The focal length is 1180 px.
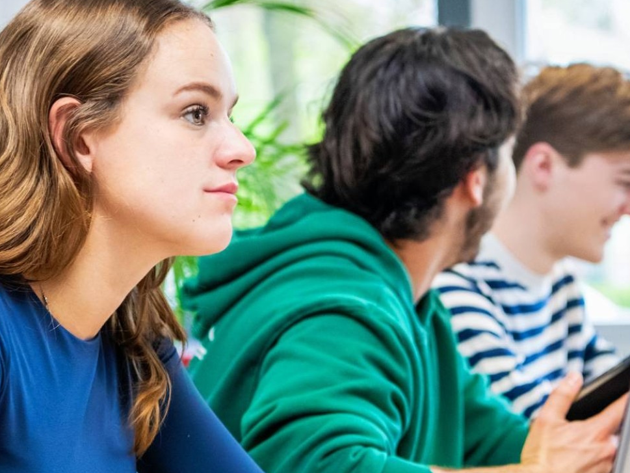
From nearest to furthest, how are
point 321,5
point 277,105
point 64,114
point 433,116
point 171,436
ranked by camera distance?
point 64,114 → point 171,436 → point 433,116 → point 277,105 → point 321,5

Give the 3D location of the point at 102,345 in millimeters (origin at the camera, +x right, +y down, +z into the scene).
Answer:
(-207, 106, 1140)

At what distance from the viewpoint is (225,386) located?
142 centimetres

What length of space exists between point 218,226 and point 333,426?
295 mm

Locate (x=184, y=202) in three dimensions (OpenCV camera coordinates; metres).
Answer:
(-0.11, -0.03, 1.02)

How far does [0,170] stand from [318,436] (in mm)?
445

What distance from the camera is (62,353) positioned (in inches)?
41.0

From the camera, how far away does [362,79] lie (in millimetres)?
1686

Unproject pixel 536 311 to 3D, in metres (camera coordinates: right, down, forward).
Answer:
(0.41, 0.14, 2.24)

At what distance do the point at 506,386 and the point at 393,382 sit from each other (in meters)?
0.66

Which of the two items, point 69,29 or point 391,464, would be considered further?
point 391,464

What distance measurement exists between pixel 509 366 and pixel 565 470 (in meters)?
0.68

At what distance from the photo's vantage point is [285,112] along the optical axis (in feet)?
9.81

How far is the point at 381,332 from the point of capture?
1.35 metres

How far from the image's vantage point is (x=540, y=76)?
237 cm

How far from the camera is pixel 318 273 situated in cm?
145

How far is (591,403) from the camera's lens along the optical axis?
1336 mm

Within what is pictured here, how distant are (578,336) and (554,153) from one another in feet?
1.21

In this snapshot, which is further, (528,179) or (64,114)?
(528,179)

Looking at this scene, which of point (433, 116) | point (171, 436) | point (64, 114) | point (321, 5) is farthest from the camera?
point (321, 5)

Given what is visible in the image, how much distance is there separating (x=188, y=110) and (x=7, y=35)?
175mm

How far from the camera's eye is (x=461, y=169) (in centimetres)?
166

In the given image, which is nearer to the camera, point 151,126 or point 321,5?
point 151,126
